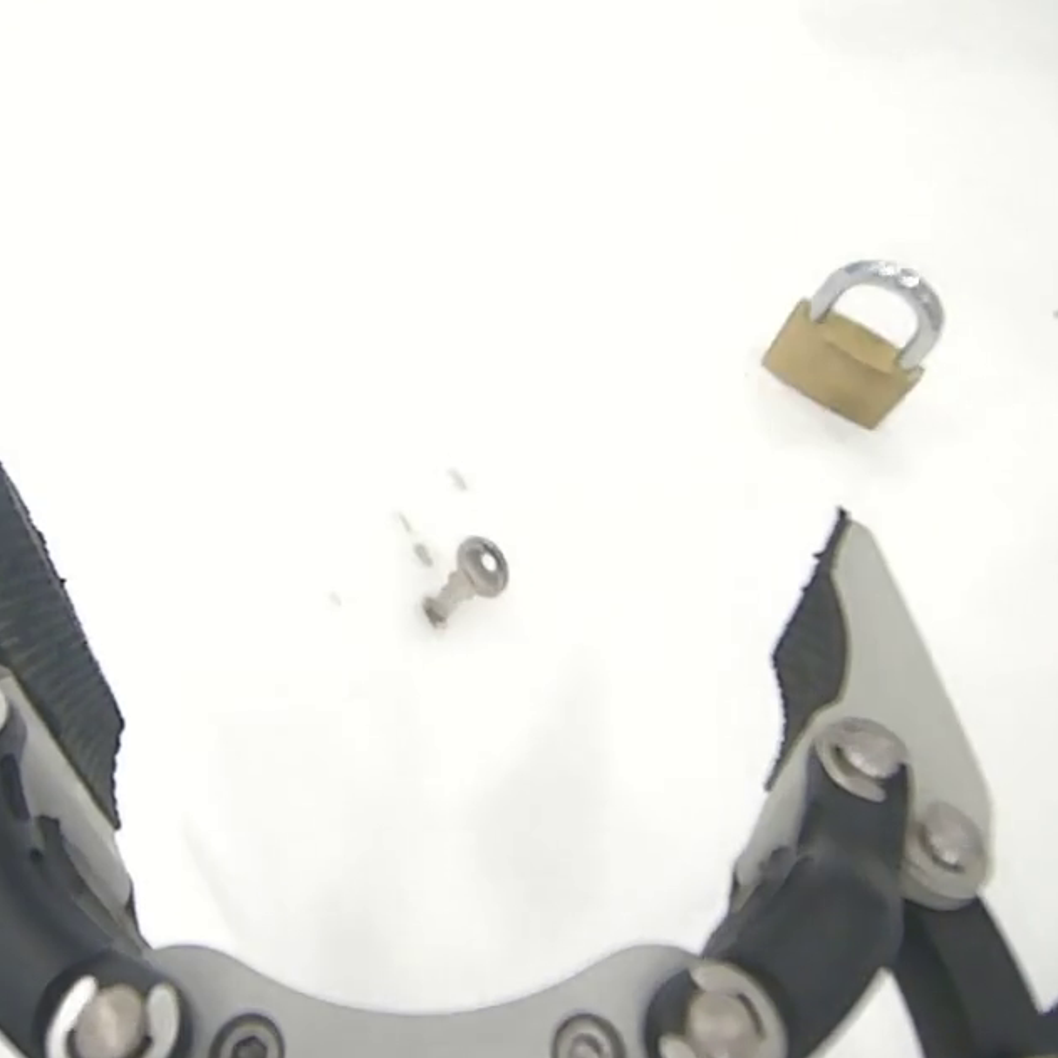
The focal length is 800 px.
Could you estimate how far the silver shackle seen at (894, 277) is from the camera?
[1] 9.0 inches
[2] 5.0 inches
1
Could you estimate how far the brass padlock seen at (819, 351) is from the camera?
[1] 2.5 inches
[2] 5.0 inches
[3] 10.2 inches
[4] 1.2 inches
3
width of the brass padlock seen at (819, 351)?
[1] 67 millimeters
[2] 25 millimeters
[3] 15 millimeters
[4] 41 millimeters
4
